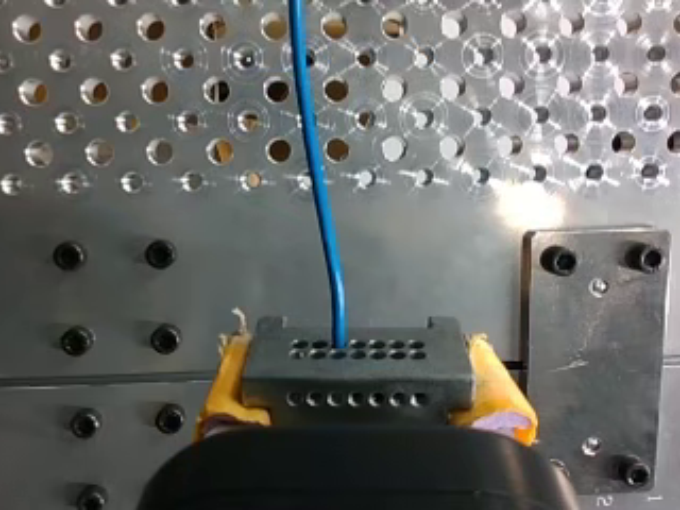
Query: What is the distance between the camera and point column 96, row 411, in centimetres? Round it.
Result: 23 centimetres
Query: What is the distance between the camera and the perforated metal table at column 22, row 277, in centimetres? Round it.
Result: 22 centimetres
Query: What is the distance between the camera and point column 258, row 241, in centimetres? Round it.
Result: 22 centimetres
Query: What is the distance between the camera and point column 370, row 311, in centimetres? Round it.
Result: 23 centimetres
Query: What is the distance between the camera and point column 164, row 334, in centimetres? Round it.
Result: 23 centimetres
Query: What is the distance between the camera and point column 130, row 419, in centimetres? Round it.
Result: 23 centimetres
